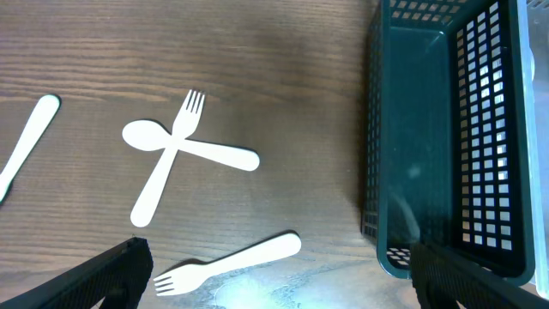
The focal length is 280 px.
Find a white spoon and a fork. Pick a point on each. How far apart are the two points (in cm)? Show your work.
White spoon: pixel (146, 136), depth ≈ 31.8 cm
Fork: pixel (182, 280), depth ≈ 29.2 cm
Gap in the image plane ≈ 16.2 cm
Depth gap = 31.8 − 29.2 = 2.6 cm
Total distance = √(gap in the image plane² + depth gap²) = √(16.2² + 2.6²) = 16.4 cm
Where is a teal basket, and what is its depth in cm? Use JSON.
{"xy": [447, 194], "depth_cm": 31.6}
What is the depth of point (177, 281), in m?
0.292
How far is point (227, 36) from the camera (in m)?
0.344
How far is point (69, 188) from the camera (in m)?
0.307
